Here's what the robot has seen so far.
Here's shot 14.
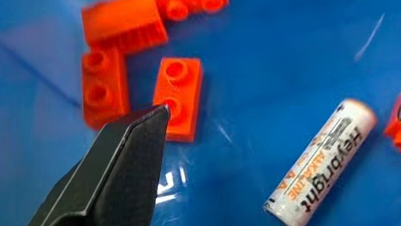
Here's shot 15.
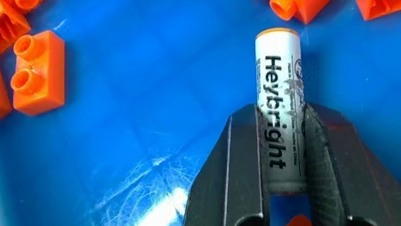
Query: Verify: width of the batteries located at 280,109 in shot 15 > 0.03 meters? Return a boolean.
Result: false
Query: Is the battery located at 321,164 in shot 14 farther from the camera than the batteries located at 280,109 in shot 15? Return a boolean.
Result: true
